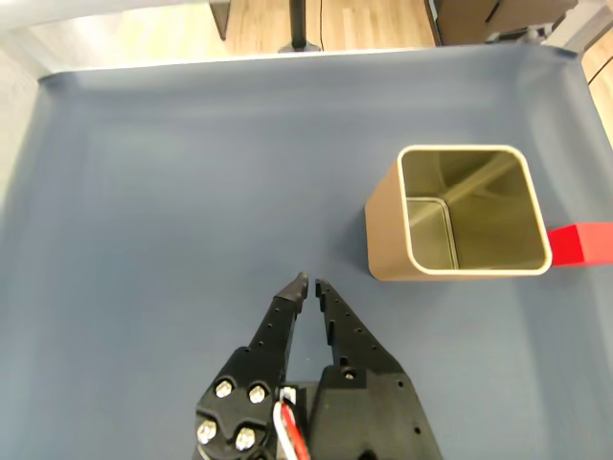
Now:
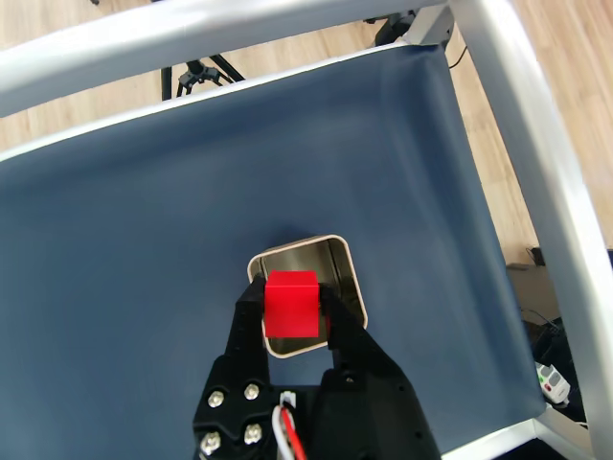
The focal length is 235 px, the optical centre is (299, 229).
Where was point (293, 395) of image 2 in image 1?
on the gripper
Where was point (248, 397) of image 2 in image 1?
on the gripper
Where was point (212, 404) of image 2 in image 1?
on the gripper
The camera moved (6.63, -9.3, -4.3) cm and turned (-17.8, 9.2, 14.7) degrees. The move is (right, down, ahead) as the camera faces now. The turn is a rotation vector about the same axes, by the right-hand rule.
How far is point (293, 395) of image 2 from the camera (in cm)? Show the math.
In image 1: it moves with the camera, so can't triangulate
Estimated depth: about 7.7 cm
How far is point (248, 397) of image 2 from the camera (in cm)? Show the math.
In image 1: it moves with the camera, so can't triangulate
Estimated depth: about 7.6 cm
